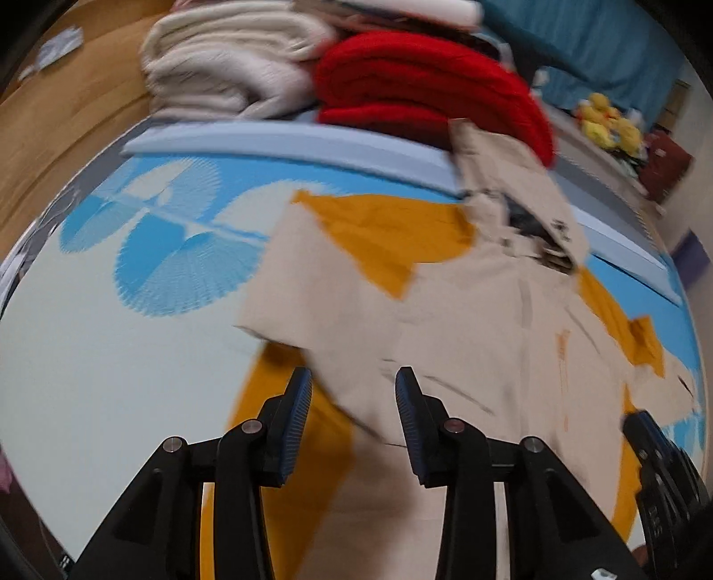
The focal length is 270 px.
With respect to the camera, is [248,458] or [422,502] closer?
[248,458]

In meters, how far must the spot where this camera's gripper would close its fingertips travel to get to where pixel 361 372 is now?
0.122

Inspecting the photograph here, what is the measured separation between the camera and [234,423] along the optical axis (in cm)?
21.9

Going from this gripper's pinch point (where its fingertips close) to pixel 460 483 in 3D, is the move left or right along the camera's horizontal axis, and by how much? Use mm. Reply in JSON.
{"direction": "right", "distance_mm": 27}

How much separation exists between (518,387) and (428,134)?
1.705 feet

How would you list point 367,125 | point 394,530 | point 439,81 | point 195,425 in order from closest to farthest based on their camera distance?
point 394,530
point 195,425
point 439,81
point 367,125

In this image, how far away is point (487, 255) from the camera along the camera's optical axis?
34.2 cm

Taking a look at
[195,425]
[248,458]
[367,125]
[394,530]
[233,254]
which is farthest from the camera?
[367,125]

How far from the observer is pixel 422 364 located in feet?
0.867

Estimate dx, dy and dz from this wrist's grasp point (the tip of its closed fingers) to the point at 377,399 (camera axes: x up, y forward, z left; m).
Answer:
(-0.053, 0.111, -0.021)

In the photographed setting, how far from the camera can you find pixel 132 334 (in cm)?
25.2

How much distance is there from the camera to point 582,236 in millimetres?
345

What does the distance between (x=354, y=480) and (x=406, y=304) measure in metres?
0.185

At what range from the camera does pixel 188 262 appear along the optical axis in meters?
0.315

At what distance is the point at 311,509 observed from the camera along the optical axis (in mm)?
186

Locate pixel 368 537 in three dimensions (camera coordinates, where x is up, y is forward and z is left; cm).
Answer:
(-20.4, 17.6, -1.2)

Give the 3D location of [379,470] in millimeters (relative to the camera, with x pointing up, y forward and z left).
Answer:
(-147, 210, -22)

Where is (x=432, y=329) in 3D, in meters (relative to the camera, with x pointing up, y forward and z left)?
(-0.027, 0.285, -0.084)

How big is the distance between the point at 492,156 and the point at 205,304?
0.559m

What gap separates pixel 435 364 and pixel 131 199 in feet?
1.919

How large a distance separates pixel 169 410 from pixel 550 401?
0.430m

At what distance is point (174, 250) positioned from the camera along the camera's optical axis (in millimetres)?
323

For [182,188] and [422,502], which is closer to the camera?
[422,502]

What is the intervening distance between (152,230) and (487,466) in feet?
1.571

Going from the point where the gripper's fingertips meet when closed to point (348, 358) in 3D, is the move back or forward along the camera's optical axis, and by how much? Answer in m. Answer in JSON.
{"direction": "forward", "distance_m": 0.115}

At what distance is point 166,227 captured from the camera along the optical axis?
34.3 cm

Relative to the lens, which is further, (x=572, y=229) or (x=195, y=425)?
(x=572, y=229)
